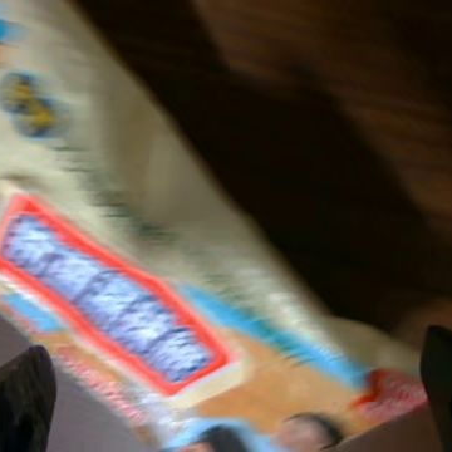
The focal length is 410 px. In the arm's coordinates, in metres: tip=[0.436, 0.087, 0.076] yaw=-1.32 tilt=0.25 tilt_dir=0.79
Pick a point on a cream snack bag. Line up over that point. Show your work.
Cream snack bag: at (33, 167)
Going straight down, the gripper lands at: (239, 319)
Offset right in the image: about -0.064 m
Offset up in the image: about 0.045 m
Image right, in the arm's axes = (cos(yaw), sin(yaw)) = (cos(-1.32), sin(-1.32)) = (0.248, -0.969)
Image up, in the arm's axes = (-sin(yaw), cos(yaw)) = (0.969, 0.248)
Move = offset right * image right + offset up * image up = -0.064 * (0.248, -0.969) + 0.045 * (0.969, 0.248) = (0.028, 0.073) m
Target = tip + move = (0.436, 0.087) + (0.028, 0.073) = (0.464, 0.160) m
Length of the move = sqrt(0.028^2 + 0.073^2) = 0.078 m
Lined up already (within 0.02 m)? 0.078 >= 0.02, so no
